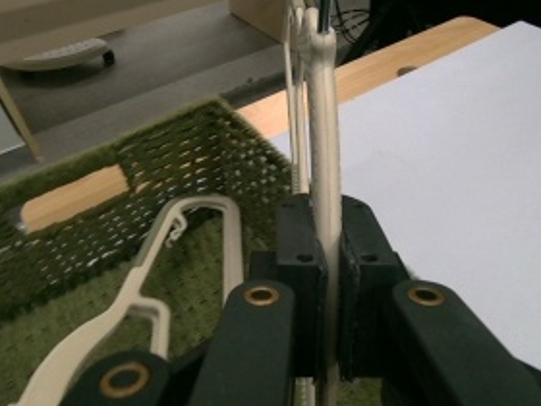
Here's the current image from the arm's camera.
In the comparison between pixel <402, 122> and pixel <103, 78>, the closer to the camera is pixel <402, 122>.
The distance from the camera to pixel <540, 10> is 111.0 cm.
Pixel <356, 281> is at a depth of 7.9 cm.
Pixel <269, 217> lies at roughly 34.3 cm from the camera.
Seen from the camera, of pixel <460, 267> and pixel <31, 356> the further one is pixel <460, 267>.
